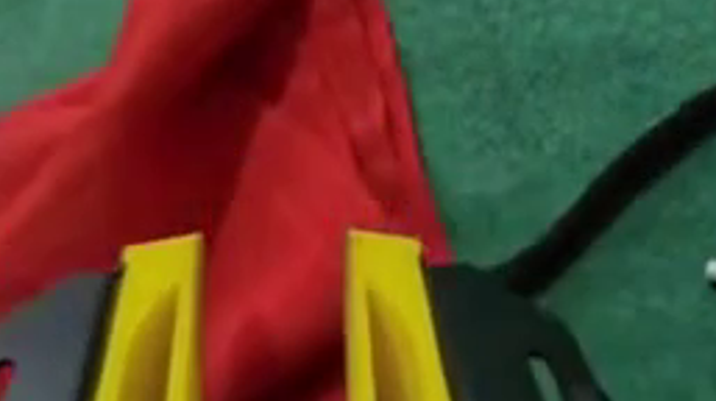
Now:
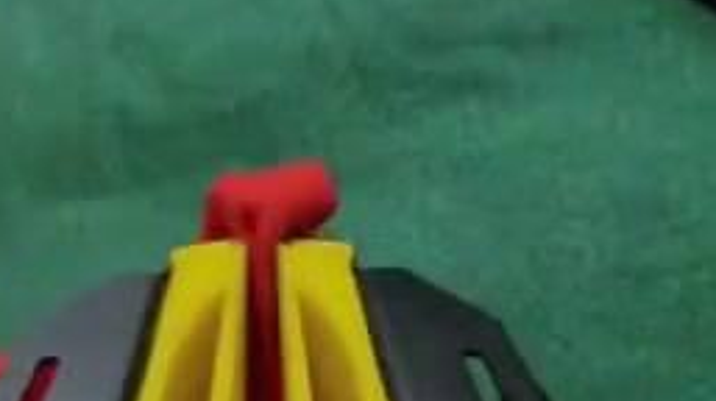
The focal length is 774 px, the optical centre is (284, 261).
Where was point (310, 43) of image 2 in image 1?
out of view
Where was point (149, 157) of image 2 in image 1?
out of view
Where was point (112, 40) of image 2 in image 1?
out of view
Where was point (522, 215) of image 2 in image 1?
out of view
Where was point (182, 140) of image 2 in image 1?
out of view
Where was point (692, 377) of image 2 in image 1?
out of view
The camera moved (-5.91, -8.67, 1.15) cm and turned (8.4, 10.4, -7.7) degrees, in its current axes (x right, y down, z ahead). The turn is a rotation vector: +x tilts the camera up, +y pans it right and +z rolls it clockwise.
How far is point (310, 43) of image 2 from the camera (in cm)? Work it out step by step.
In image 1: out of view, so can't triangulate
Depth by eye: about 36.5 cm
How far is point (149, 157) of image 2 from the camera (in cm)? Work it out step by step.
In image 1: out of view, so can't triangulate
Depth by eye: about 36.7 cm
